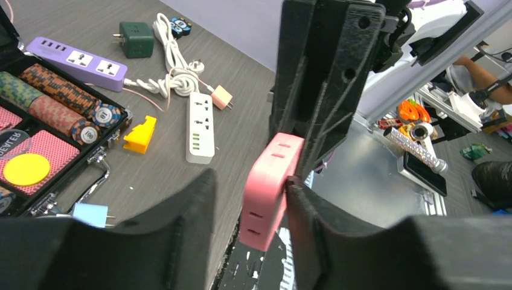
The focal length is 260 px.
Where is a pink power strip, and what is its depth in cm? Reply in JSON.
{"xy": [264, 208], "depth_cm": 13.2}
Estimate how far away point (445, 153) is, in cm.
285.1
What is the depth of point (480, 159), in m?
3.095
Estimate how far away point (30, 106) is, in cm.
39.7
